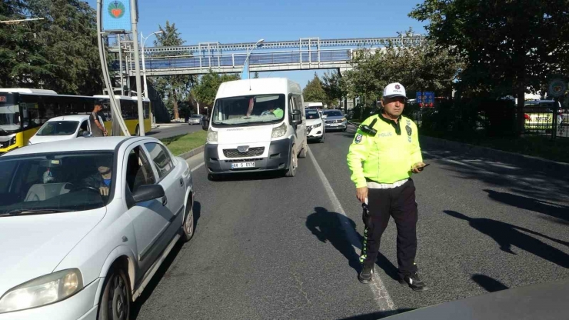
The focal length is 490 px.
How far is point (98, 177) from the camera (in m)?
4.35
